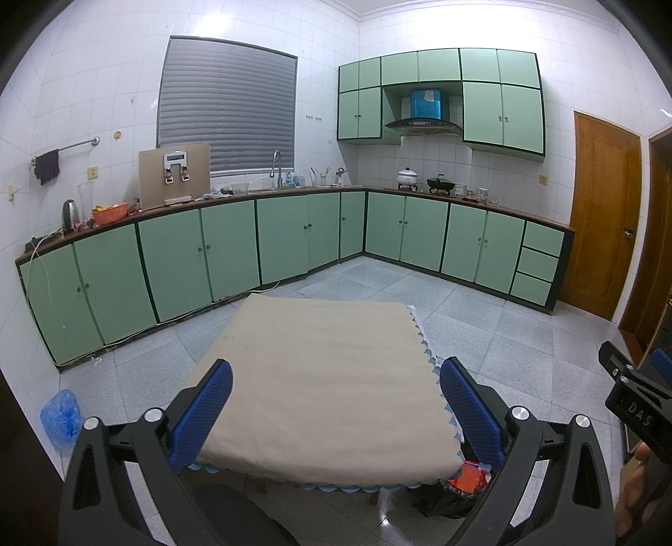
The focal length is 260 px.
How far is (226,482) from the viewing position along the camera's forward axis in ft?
2.108

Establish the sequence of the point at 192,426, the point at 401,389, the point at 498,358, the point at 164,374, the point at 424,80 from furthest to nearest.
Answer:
the point at 424,80
the point at 498,358
the point at 164,374
the point at 401,389
the point at 192,426

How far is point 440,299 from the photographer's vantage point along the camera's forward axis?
77.66 inches

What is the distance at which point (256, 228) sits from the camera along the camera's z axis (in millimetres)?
1812

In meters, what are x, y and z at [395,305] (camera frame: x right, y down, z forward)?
(0.195, 0.066, 0.827)

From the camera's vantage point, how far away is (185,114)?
1466 mm

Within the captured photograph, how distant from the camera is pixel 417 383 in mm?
509

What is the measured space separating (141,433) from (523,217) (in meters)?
2.356

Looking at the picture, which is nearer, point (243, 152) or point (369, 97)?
point (243, 152)

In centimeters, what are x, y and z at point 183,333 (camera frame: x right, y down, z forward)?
(-97.7, 30.9, 142.3)

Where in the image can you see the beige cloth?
(324, 378)

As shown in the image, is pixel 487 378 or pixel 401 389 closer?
pixel 401 389

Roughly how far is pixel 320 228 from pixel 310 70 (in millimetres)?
1899

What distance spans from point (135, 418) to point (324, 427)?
1.034m

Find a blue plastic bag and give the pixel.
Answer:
[61, 414]

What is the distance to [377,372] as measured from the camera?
1.788 ft

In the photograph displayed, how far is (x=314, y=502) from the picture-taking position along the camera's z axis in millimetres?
622

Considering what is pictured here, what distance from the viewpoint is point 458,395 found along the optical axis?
103 mm

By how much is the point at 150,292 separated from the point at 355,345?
4.639 ft
